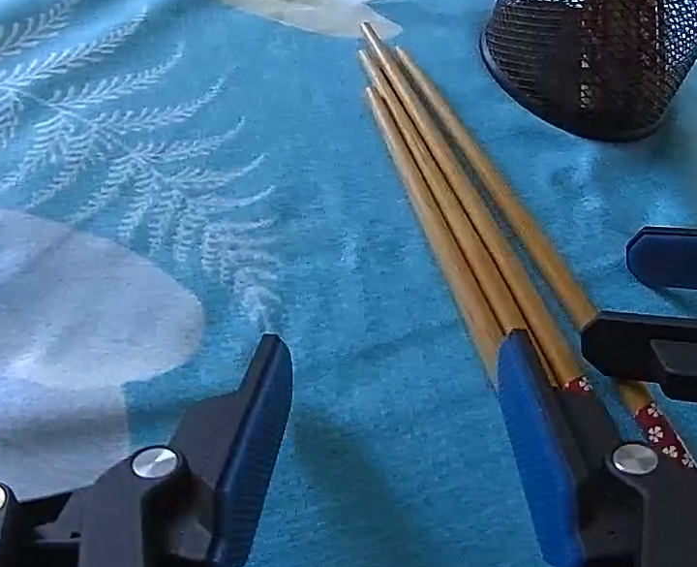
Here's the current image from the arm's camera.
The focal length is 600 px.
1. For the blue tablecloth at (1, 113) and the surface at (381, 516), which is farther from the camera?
My answer is the blue tablecloth at (1, 113).
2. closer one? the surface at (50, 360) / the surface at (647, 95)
The surface at (50, 360).
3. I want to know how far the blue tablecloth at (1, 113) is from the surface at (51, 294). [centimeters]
Around 7.2 centimeters, point to point.
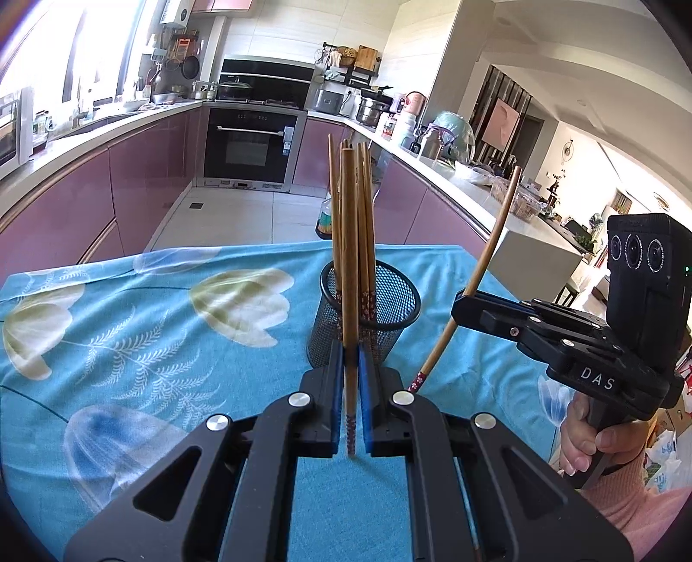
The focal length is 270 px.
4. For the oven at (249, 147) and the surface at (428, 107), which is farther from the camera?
My answer is the oven at (249, 147).
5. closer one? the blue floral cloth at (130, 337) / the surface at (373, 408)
The surface at (373, 408).
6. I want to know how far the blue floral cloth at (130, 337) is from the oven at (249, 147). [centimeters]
Around 220.4 centimeters, point to point.
